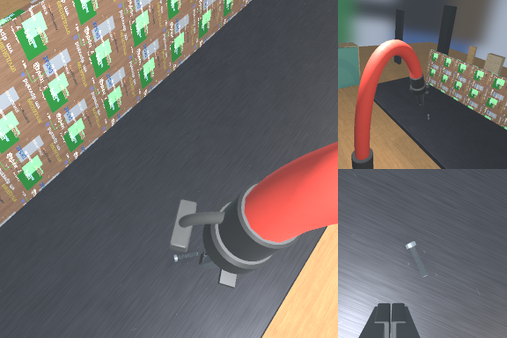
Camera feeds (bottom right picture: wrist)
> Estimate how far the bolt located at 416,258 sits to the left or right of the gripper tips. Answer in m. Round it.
0.03m to the right
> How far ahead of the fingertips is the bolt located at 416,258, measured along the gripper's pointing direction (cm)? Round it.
About 10cm
